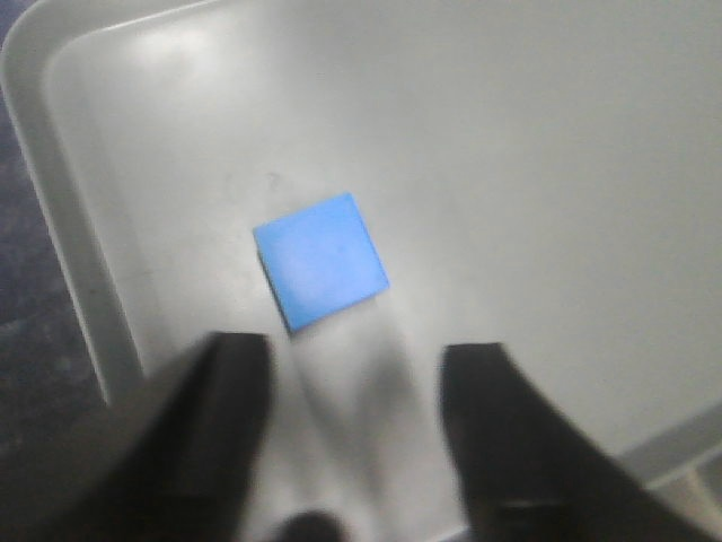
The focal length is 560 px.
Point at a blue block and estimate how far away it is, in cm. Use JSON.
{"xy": [322, 264], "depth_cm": 18.2}
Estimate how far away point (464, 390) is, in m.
0.100
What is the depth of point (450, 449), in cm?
9.9
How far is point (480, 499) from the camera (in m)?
0.078
